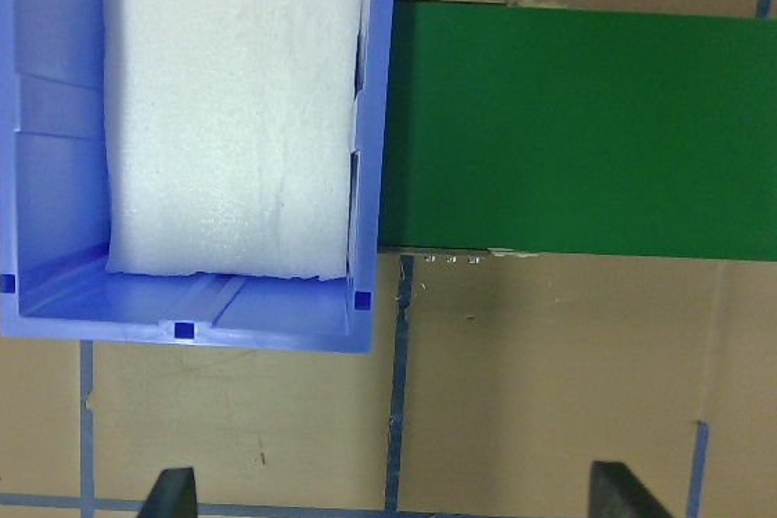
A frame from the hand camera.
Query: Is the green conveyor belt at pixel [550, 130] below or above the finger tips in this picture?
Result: Above.
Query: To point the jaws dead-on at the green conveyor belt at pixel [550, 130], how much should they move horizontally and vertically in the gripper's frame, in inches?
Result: Right: 5in, then up: 4in.
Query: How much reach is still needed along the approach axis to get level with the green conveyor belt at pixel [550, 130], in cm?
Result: 25cm.
